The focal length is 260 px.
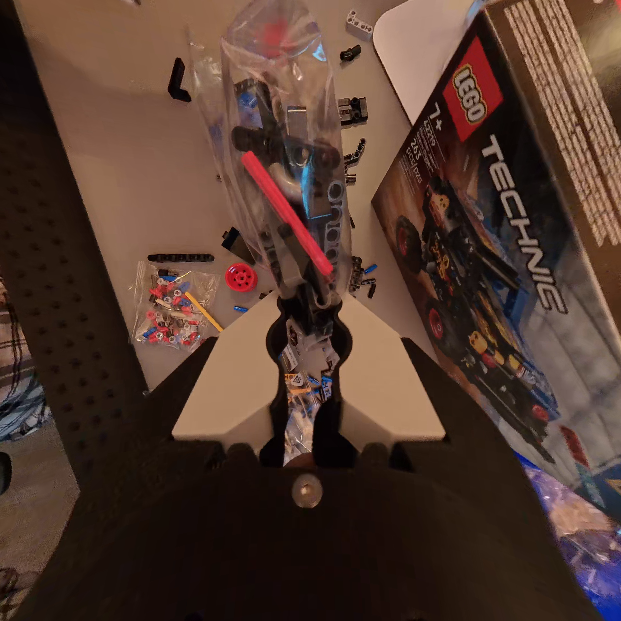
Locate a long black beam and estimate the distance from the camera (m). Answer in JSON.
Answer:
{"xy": [180, 257], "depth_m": 0.291}

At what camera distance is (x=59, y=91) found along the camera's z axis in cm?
29.3

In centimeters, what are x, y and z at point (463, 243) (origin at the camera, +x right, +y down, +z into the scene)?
(10.0, -4.4, 17.1)

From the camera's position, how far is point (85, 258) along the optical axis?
0.282 metres

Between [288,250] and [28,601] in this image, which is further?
[288,250]

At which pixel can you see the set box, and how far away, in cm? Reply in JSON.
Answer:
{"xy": [504, 252], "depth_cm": 14.2}

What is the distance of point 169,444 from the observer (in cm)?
6.1

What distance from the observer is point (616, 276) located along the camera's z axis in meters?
0.105

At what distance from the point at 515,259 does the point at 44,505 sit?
167.9cm

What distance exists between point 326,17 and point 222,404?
41.6cm

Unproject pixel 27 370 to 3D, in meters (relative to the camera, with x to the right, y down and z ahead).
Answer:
(-0.350, 0.074, 0.322)

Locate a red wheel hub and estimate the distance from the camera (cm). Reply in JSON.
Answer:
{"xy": [241, 276], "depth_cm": 28.6}

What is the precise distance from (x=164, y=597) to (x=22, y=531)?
1.726 meters

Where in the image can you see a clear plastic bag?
(285, 161)

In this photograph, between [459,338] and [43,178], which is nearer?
[459,338]

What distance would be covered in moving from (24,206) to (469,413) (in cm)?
42.5

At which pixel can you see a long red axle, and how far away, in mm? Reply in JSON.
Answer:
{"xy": [285, 212], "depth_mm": 92}

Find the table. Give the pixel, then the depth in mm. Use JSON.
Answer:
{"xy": [101, 168], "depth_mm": 295}

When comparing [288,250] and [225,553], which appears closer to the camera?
[225,553]

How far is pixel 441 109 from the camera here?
145 millimetres

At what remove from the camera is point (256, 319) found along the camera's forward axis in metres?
0.102

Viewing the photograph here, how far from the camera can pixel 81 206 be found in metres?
0.292

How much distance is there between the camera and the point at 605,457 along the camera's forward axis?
133mm
